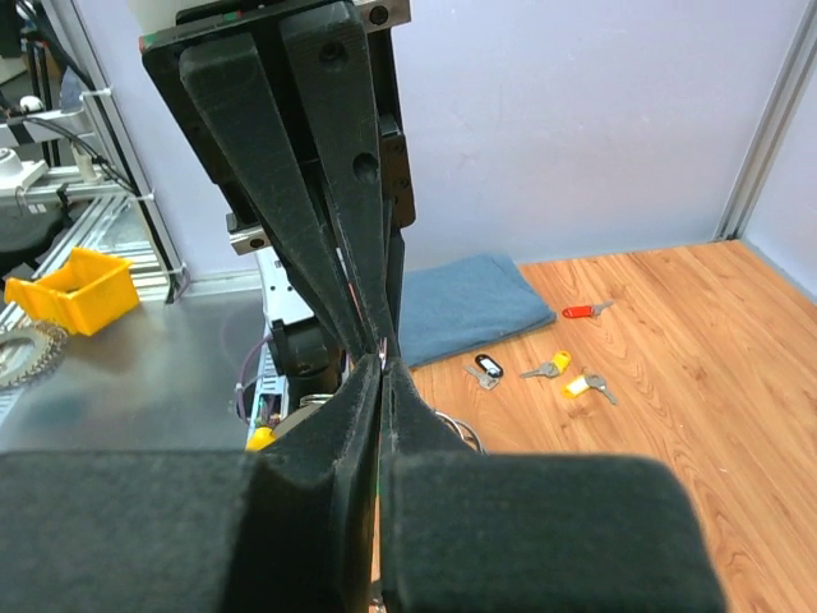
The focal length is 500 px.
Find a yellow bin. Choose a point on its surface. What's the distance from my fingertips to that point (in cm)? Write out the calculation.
Where the fingertips would meet: pixel (383, 369), depth ≈ 14.9 cm
Yellow bin: pixel (92, 290), depth ≈ 75.0 cm
Ahead = object depth − fingertip depth = 75.0 − 14.9 = 60.1 cm
Right of the fingertips ≈ -46.9 cm
Down from the fingertips ≈ -3.9 cm
Total distance = √(ahead² + right² + down²) = √(60.1² + (-46.9)² + (-3.9)²) = 76.3 cm
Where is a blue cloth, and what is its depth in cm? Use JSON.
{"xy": [464, 305], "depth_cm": 77.0}
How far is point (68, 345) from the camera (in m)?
0.770
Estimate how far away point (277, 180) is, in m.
0.148
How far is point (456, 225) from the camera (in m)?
0.879
